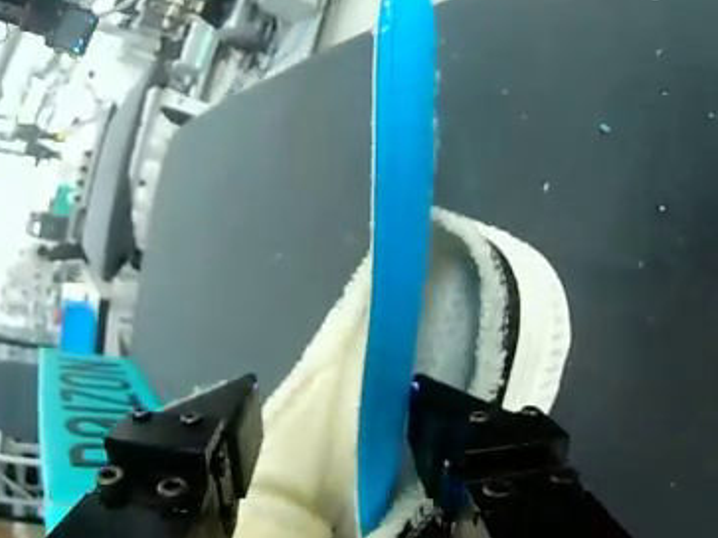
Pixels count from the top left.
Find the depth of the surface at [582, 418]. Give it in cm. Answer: 13.1
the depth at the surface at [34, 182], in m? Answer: 3.162
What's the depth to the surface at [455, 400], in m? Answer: 0.099
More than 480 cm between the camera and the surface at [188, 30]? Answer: no
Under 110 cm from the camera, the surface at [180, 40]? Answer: no
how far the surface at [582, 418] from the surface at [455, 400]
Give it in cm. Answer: 7.1
